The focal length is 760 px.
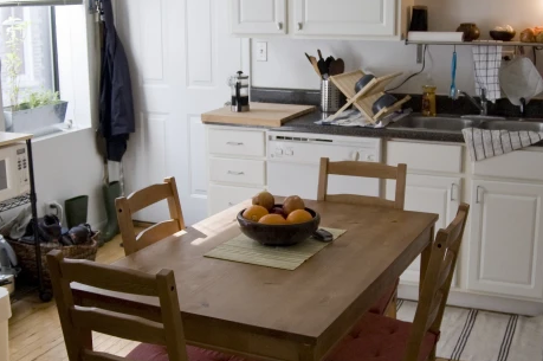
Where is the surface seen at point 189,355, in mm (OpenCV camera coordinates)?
(-243, 522, 2281)

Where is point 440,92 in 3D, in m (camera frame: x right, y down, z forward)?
(0.95, -0.49, 4.25)

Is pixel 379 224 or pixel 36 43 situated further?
pixel 36 43

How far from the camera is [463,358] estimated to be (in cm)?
338

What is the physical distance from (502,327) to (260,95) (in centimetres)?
200

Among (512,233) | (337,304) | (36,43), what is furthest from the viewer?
(36,43)

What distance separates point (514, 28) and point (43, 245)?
2.74 meters

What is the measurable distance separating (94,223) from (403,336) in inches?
120

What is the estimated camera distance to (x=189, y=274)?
2.15 metres

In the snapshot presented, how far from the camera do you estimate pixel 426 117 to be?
13.7 feet

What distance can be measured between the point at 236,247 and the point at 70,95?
2.92 meters

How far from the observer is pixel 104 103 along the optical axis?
490 cm

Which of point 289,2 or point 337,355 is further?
point 289,2

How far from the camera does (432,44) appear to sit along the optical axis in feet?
13.4

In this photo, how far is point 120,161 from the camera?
510 cm

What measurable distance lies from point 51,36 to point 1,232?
1361mm

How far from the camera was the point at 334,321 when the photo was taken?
185cm

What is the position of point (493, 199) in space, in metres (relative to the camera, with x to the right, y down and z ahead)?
(1.08, 0.09, 3.67)

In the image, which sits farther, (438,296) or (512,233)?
(512,233)

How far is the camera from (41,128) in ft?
15.1

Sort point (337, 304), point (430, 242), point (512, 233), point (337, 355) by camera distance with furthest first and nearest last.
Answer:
point (512, 233)
point (430, 242)
point (337, 355)
point (337, 304)

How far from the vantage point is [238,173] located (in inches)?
165

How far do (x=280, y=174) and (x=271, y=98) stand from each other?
776 mm
